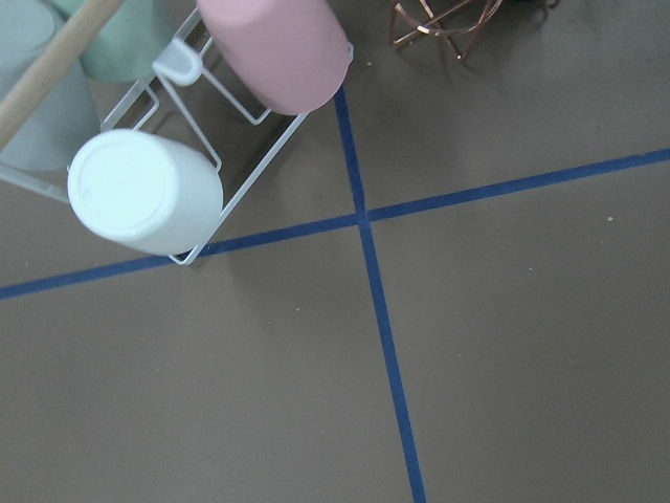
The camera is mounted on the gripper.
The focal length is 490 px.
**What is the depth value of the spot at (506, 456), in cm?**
Depth: 39.2 centimeters.

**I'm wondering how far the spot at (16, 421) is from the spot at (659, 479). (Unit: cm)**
It's about 53.3 centimeters.

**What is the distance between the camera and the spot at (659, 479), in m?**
Close to 0.385 meters.

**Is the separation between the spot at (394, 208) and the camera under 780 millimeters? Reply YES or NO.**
YES.

